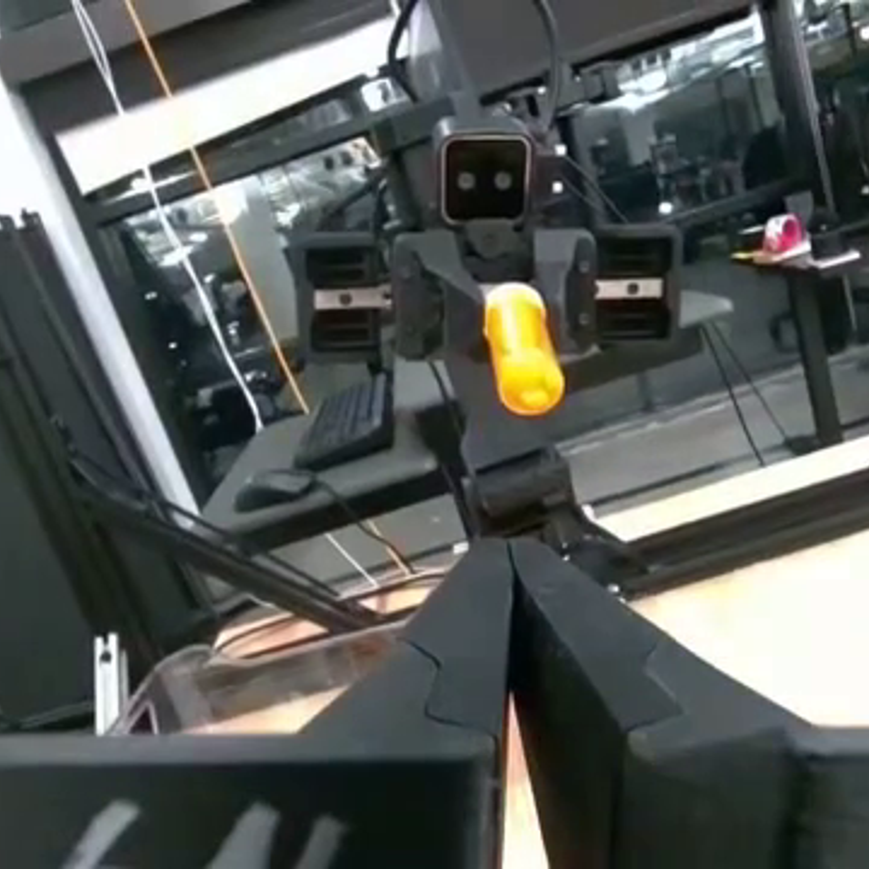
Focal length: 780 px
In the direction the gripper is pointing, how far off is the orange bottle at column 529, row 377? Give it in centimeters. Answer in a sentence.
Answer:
The remaining forward travel before the fingers are even with the orange bottle at column 529, row 377 is 20.0 cm.
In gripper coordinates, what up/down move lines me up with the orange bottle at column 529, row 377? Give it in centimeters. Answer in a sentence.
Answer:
The up/down move of the end effector in its own frame that lines it up with the orange bottle at column 529, row 377 is 3.2 cm down.
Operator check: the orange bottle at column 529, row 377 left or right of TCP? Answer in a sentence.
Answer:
In the photo, the orange bottle at column 529, row 377 is found to the right of the gripper.
